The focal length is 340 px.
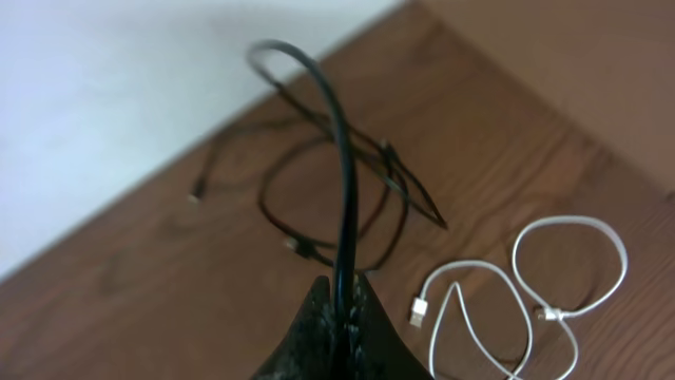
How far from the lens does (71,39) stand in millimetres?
272

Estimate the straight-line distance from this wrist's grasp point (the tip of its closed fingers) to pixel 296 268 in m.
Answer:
0.304

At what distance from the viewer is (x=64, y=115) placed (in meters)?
0.311

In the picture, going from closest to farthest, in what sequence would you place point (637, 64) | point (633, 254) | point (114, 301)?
point (637, 64), point (633, 254), point (114, 301)

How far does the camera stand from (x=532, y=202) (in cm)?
39.1

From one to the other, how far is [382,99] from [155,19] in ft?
0.909

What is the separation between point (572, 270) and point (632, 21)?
0.243m

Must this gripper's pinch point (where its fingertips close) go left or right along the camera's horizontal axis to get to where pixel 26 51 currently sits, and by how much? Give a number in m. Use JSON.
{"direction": "left", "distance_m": 0.235}

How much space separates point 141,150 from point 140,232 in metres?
0.106

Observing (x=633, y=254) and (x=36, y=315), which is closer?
(x=633, y=254)

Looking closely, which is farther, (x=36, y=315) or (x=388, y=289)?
(x=36, y=315)

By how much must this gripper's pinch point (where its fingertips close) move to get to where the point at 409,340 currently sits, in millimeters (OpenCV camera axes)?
(78, 122, 257)

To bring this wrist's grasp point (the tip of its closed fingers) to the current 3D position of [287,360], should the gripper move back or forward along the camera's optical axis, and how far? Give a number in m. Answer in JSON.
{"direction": "back", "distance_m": 0.037}

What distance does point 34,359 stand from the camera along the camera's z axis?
0.383 metres

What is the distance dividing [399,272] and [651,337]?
9.72 inches

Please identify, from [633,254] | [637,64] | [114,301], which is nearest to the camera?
[637,64]

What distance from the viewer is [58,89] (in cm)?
29.2

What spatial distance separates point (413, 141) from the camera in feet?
1.424

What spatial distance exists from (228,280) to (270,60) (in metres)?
0.271

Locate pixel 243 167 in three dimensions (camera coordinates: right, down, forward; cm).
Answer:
(-11.9, -2.7, 44.6)

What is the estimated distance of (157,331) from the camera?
0.380 m

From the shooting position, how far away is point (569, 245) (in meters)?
0.370

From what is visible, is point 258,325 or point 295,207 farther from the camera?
point 295,207

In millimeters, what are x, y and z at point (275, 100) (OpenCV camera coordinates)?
(-82, -122, 479)

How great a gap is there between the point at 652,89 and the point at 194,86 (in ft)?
1.529

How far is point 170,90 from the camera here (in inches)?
14.33

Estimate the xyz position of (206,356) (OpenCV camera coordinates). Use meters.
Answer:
(-0.138, 0.181, 0.366)
